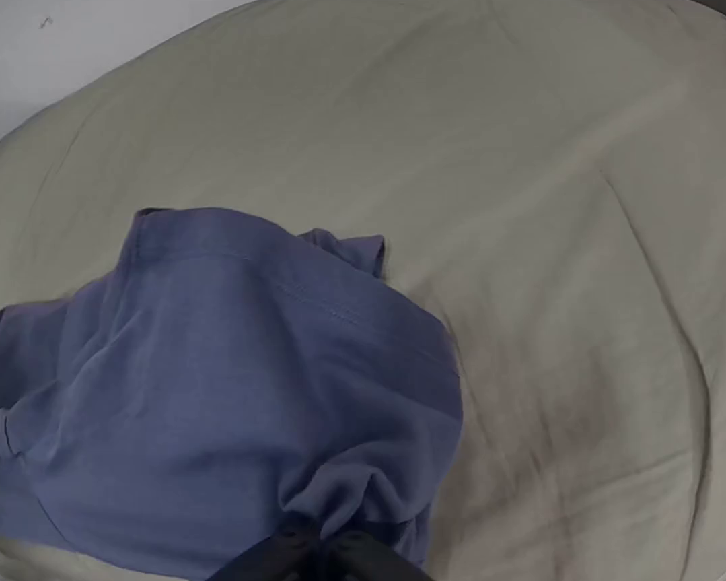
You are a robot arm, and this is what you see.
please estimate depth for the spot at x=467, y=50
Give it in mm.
345

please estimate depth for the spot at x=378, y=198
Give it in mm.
240

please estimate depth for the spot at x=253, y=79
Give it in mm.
399

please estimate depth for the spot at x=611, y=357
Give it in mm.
157

